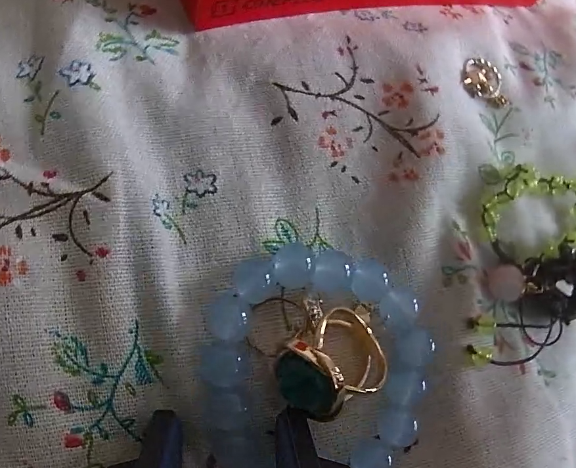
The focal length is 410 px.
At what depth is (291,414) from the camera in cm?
10.7

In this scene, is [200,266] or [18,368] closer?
[18,368]

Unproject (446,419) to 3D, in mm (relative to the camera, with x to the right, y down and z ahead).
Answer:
(46, 50, 122)

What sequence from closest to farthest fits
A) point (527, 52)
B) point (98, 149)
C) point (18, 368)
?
1. point (18, 368)
2. point (98, 149)
3. point (527, 52)

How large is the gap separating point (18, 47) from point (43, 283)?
0.249 ft

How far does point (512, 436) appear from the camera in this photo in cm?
12.4

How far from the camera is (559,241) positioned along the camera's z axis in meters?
0.159

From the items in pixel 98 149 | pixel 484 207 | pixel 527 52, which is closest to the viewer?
pixel 98 149

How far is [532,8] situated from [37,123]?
0.234 meters

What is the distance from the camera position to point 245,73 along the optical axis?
0.145 metres

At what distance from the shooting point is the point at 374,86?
15.4 cm

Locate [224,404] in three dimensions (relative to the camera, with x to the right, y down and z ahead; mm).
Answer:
(-15, 41, 110)

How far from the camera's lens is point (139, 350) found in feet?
0.356

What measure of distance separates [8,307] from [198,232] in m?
0.053

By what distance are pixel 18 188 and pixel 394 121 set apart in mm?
114

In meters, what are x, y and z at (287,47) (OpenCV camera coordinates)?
(0.001, -0.062, 0.151)

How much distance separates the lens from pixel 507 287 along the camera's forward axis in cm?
14.1

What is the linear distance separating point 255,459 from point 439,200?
0.093m

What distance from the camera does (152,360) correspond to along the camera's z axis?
10.9 cm

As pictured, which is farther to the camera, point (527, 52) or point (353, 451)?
point (527, 52)

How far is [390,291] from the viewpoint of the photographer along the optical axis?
13.2cm

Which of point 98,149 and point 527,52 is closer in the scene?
point 98,149
